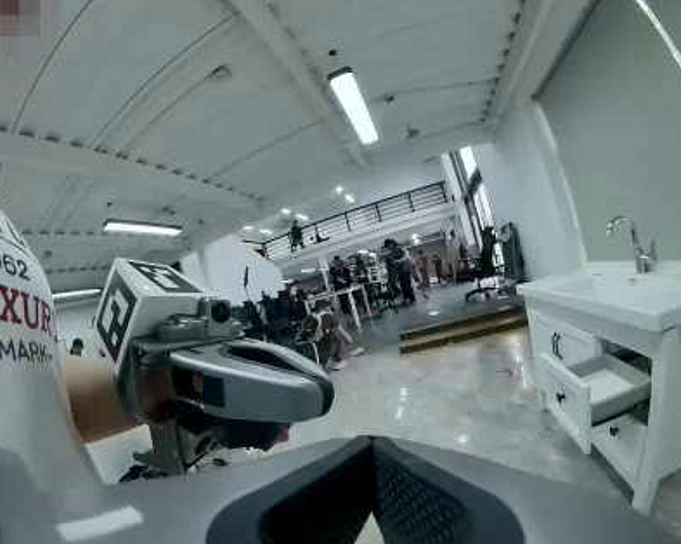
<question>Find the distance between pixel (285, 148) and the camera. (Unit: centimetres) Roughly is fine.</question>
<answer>335 cm</answer>
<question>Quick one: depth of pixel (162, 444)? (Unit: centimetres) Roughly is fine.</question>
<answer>16 cm</answer>
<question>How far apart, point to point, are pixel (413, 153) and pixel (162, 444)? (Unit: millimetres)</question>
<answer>4491 mm</answer>
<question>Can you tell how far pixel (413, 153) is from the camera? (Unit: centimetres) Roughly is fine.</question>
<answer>396 cm</answer>
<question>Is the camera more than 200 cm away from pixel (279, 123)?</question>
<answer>yep</answer>
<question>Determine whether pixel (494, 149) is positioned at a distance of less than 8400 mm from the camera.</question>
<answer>yep</answer>
